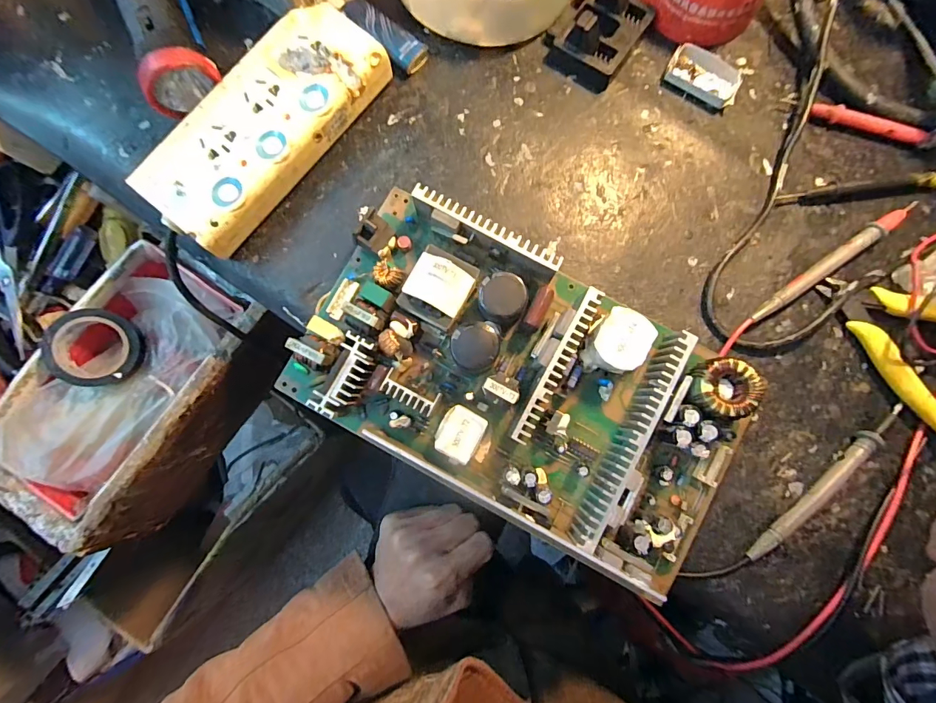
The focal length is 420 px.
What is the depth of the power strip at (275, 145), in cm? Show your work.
Edge pixels: (359, 26), (168, 224)
Physical span ≈ 18.3 cm
Span in pixels = √((359 - 168)² + (224 - 26)²) = 275 px
Distance from the camera = focal length × physical span / span in pixels = 420 × 18.3 / 275 = 27.9 cm
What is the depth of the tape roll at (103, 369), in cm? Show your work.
Edge pixels: (40, 347), (146, 347)
Physical span ≈ 8.7 cm
Span in pixels = 146 - 40 = 106 px
Distance from the camera = focal length × physical span / span in pixels = 420 × 8.7 / 106 = 34.5 cm
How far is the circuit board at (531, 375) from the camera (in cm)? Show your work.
Edge pixels: (337, 276), (714, 492)
Physical span ≈ 26.7 cm
Span in pixels = √((714 - 337)² + (492 - 276)²) = 434 px
Distance from the camera = focal length × physical span / span in pixels = 420 × 26.7 / 434 = 25.8 cm
